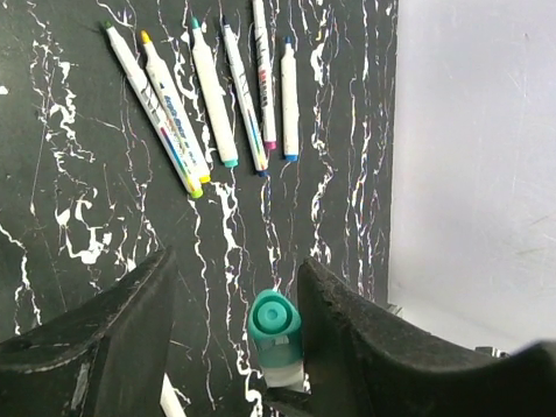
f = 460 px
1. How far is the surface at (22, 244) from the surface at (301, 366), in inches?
6.8 in
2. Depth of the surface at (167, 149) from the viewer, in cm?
30.0 cm
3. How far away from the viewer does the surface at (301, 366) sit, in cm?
12.9 cm
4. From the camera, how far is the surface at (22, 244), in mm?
227 mm
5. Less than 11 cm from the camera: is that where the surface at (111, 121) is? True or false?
False
